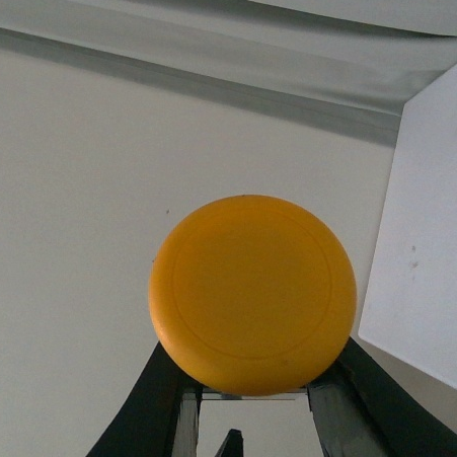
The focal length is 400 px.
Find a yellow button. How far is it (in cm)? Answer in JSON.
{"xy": [252, 287], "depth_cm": 6.8}
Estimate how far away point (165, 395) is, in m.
0.066
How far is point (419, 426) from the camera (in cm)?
6.2
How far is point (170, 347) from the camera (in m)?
0.067
